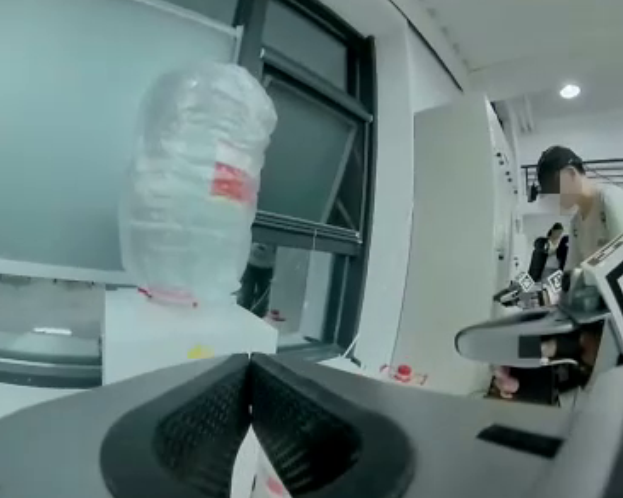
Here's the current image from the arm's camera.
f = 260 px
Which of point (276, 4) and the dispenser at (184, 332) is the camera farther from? point (276, 4)
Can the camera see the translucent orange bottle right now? nope
